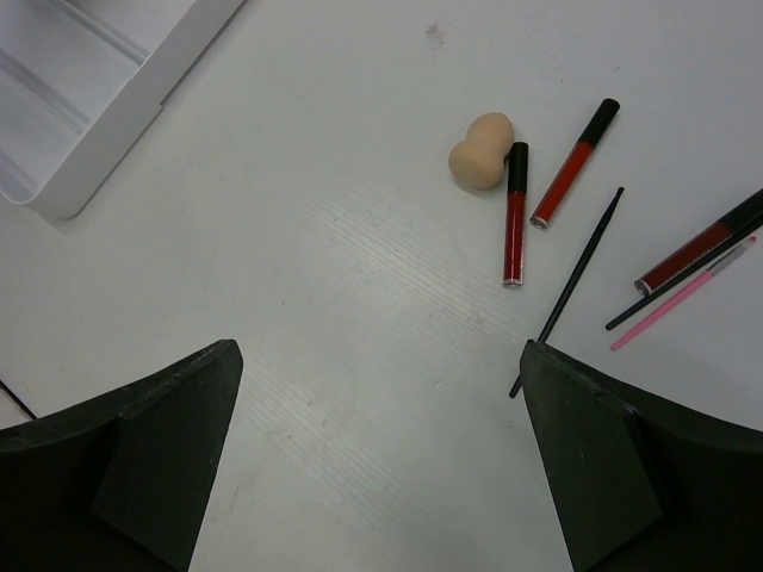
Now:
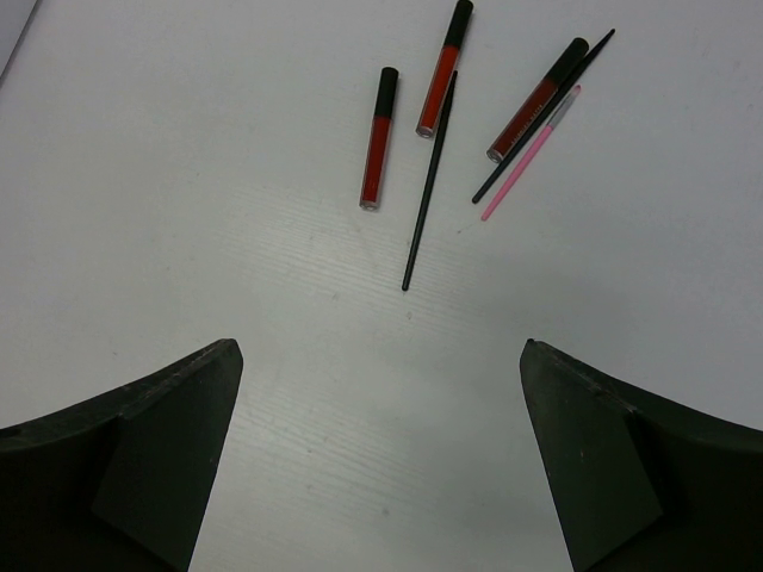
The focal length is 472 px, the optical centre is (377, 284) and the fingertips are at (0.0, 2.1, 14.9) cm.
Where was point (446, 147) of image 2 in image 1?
[591, 264]
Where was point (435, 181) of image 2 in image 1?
[571, 296]
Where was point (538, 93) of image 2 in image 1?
[707, 235]
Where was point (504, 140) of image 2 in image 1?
[658, 274]
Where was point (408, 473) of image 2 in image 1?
out of view
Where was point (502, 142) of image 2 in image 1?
[654, 276]
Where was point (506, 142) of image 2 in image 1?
[659, 277]
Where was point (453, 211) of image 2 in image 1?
[583, 331]
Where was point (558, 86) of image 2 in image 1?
[732, 234]
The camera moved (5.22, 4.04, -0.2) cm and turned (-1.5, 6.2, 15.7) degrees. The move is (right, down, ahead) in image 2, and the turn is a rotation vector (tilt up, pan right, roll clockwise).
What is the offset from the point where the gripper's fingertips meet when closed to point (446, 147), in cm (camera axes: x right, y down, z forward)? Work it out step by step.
In image 1: (591, 264)
Lens distortion: small
With the camera's turn undone = (591, 264) rotated by (1.5, -6.2, -15.7) degrees = (519, 205)
Shift in x = 519 - 446 = 73 px
Pixels from centre = 519 - 377 = 142 px
Depth = (focal length * move right - pixels from centre * move ahead) / shift = (472 * 5.22 - 142 * (-0.2)) / 73 = (2463.84 - (-28.4)) / 73 = 2492.24 / 73 = 34.1 cm
Right of the camera = (x - centre x) * depth / focal length = (446 - 377) * 34.1 / 472 = 5.0 cm
Down from the camera = (y - centre y) * depth / focal length = (147 - 284) * 34.1 / 472 = -9.9 cm
Offset = (right, down, depth) - fingertips = (5.0, -9.9, 34.1) - (0.0, 2.1, 14.9) = (5.0, -12.0, 19.2) cm
Between the fingers? no
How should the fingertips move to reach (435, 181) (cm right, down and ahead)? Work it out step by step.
In image 1: (571, 296)
Lens distortion: small
With the camera's turn undone = (571, 296) rotated by (1.5, -6.2, -15.7) degrees = (509, 239)
Shift in x = 509 - 435 = 74 px
Pixels from centre = 509 - 377 = 132 px
Depth = (focal length * move right - pixels from centre * move ahead) / shift = (472 * 5.22 - 132 * (-0.2)) / 74 = (2463.84 - (-26.4)) / 74 = 2490.24 / 74 = 33.7 cm
Right of the camera = (x - centre x) * depth / focal length = (435 - 377) * 33.7 / 472 = 4.1 cm
Down from the camera = (y - centre y) * depth / focal length = (181 - 284) * 33.7 / 472 = -7.4 cm
Offset = (right, down, depth) - fingertips = (4.1, -7.4, 33.7) - (0.0, 2.1, 14.9) = (4.1, -9.5, 18.8) cm
Between the fingers? no
